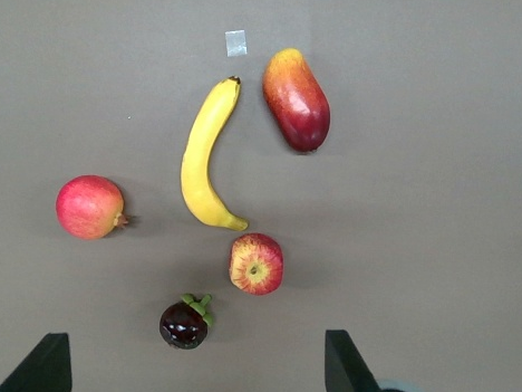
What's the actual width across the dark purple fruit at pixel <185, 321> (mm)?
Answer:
about 66 millimetres
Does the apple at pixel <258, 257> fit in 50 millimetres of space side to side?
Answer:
no
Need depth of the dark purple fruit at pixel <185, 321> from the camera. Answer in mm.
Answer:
about 531 millimetres
